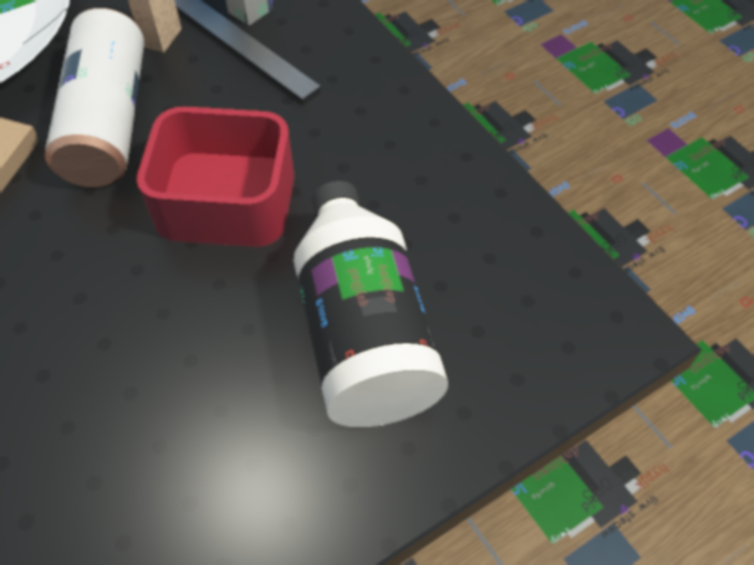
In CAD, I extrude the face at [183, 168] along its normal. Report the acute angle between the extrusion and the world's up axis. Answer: About 1 deg.
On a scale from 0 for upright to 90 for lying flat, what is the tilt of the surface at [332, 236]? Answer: About 71 deg.
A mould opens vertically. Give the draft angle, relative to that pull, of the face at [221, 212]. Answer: About 0 deg.
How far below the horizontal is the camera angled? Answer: About 58 deg.
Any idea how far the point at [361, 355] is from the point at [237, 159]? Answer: About 0.22 m.
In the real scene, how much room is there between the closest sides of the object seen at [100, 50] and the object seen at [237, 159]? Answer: About 0.02 m.
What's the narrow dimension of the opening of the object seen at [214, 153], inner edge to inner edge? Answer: About 0.07 m.
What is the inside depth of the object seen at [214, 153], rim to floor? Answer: About 0.04 m.
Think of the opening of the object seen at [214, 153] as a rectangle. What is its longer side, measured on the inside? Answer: About 0.08 m.
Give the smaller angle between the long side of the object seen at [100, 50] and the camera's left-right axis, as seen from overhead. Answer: About 87 deg.
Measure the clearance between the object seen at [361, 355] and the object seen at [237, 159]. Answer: About 0.02 m.
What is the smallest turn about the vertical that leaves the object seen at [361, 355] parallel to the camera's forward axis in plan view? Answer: About 13 deg.
